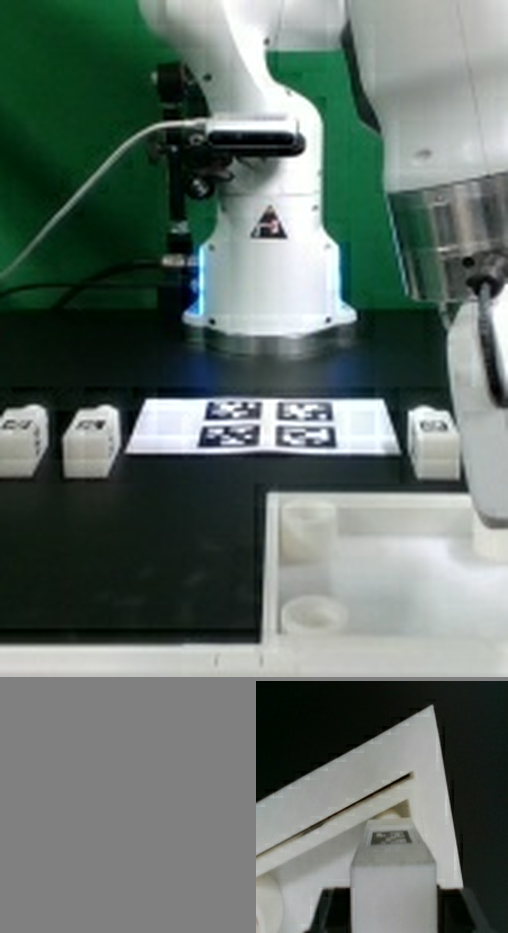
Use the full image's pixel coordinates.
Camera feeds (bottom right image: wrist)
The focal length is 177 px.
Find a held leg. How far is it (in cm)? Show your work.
Location: (393, 867)
Edge pixels: (350, 874), (435, 874)
Span in the image = 435 − 350 = 85 px
True span ≈ 2.9 cm
Distance = focal length × true span ÷ span in the image = 177 × 2.9 ÷ 85 = 6.0 cm
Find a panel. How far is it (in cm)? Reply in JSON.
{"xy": [357, 793], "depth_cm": 12.2}
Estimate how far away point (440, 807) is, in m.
0.12
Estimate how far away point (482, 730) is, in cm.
14.6
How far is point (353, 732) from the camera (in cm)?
14.8
